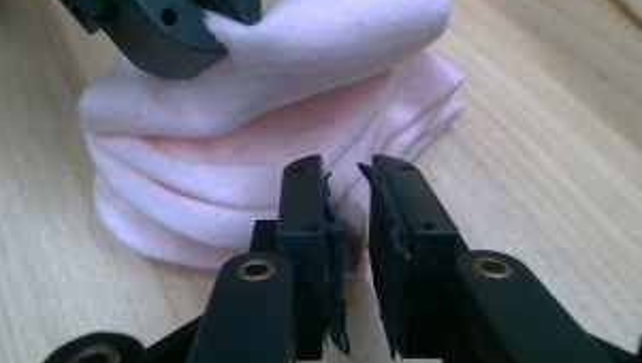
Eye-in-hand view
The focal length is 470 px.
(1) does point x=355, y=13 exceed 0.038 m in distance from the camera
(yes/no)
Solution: yes
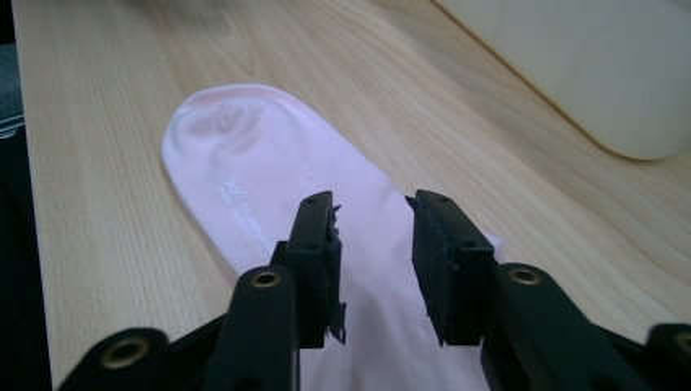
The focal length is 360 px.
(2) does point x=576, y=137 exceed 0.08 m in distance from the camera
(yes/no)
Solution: yes
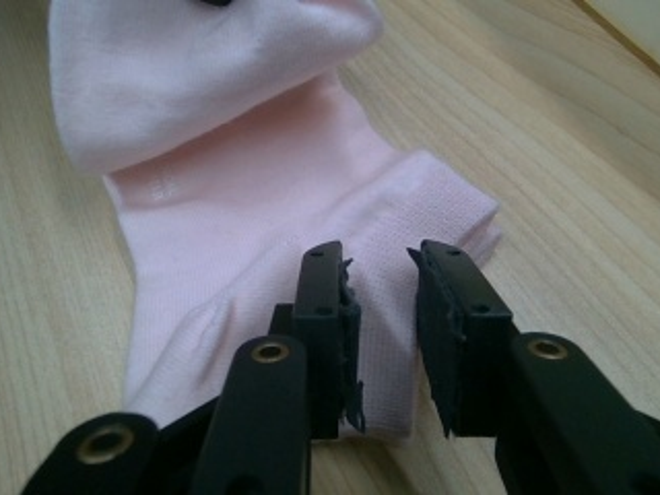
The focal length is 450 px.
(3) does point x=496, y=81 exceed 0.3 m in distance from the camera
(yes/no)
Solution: no
